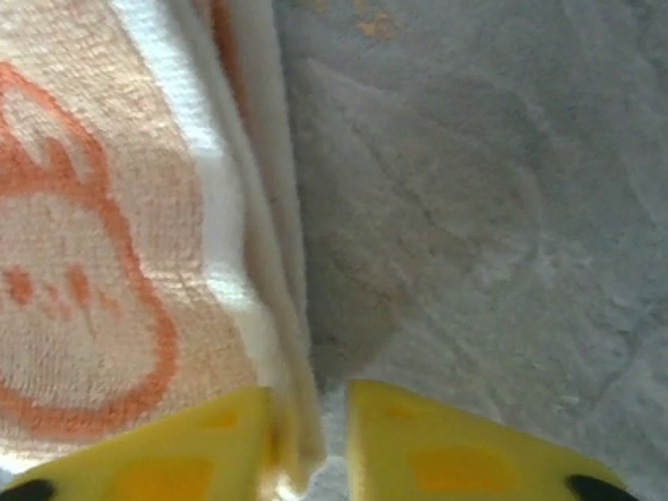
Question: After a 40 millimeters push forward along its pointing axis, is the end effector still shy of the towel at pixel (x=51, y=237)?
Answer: No.

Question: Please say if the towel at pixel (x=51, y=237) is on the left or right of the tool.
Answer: Left.

